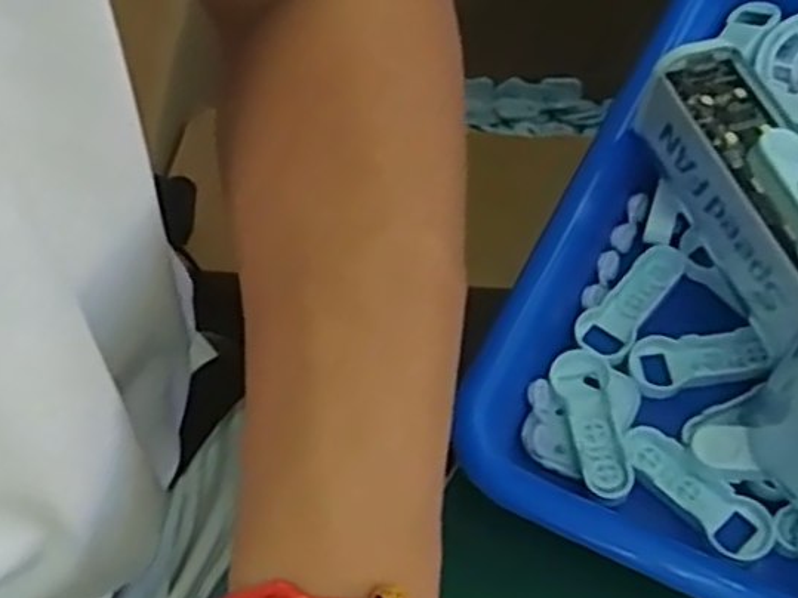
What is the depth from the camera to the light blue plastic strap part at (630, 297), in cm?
31.3
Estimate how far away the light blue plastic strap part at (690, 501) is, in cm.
28.2
